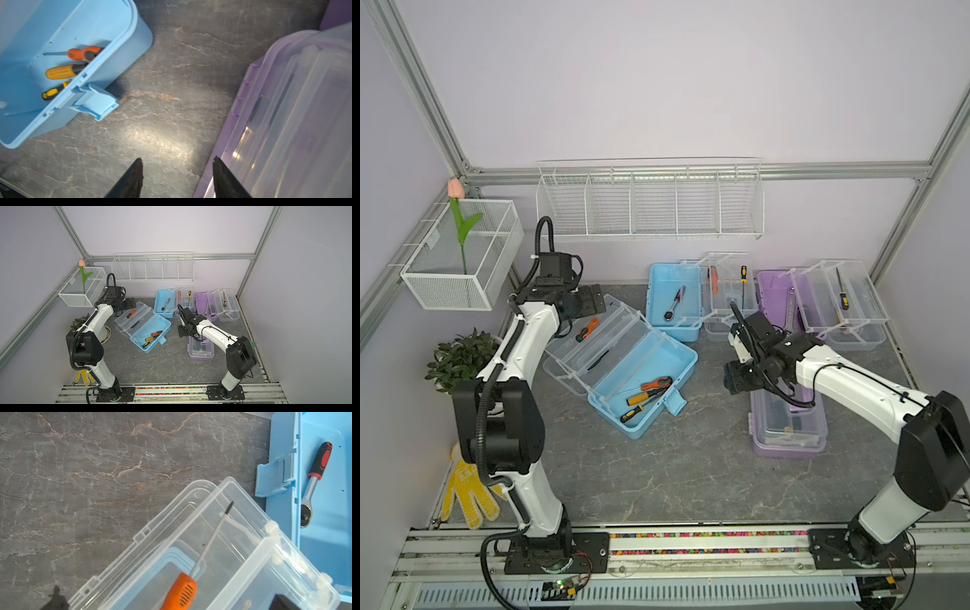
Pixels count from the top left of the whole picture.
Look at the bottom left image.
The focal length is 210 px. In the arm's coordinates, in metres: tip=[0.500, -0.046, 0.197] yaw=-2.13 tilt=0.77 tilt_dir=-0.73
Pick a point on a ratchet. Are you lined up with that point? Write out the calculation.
Ratchet: pixel (314, 482)
Going straight down, the gripper lands at: (140, 574)
Offset right in the picture ~ 0.263 m
Offset up in the picture ~ 0.123 m
Picture right, in the arm's axes = (cos(yaw), sin(yaw)) = (cos(-2.13), sin(-2.13)) = (-0.531, -0.848)
Picture up, in the arm's axes = (-sin(yaw), cos(yaw)) = (0.848, -0.531)
Move = offset right * picture right + offset up * picture up = 0.263 * (-0.531, -0.848) + 0.123 * (0.848, -0.531) = (-0.035, -0.288) m
New position = tip + move = (0.500, -0.046) + (-0.035, -0.288) = (0.465, -0.334) m
Distance to move = sqrt((-0.035)**2 + (-0.288)**2) = 0.290 m
Lined up (within 0.02 m)? 0.290 >= 0.02, so no
